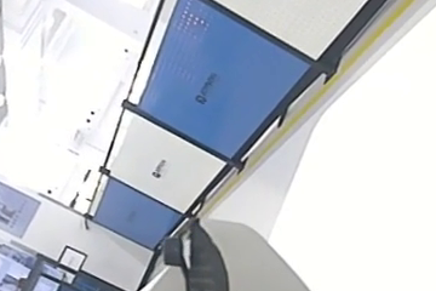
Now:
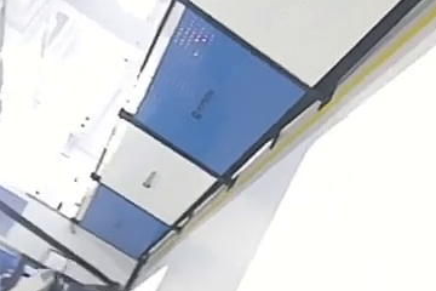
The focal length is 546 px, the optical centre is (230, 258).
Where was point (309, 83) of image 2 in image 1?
[313, 56]
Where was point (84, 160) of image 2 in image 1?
[92, 155]
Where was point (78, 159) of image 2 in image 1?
[86, 154]
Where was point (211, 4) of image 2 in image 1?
out of view
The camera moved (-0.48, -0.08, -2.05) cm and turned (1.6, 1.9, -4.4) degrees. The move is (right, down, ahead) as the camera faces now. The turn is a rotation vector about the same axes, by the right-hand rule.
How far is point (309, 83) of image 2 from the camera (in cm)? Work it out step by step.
Same point in image 1: (313, 56)
Lens distortion: small
With the camera's turn undone = (313, 56) rotated by (-1.6, -1.9, 4.4) degrees = (308, 80)
Disparity in y = 80 − 83 = -3 px, too small to triangulate
Depth by eye ≈ 249.2 cm
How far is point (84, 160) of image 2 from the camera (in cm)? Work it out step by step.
Same point in image 1: (92, 155)
Lens distortion: small
With the camera's turn undone = (92, 155) rotated by (-1.6, -1.9, 4.4) degrees = (81, 159)
Disparity in x = 81 − 84 = -3 px, too small to triangulate
Depth by eye ≈ 543.6 cm
